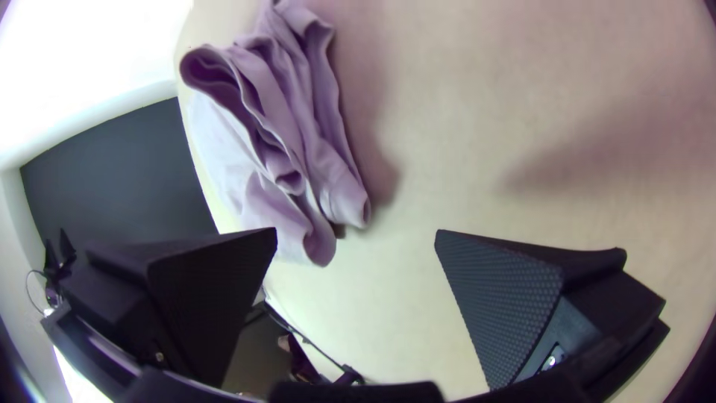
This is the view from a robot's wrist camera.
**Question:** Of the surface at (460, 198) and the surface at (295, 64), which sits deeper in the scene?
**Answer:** surface at (295, 64)

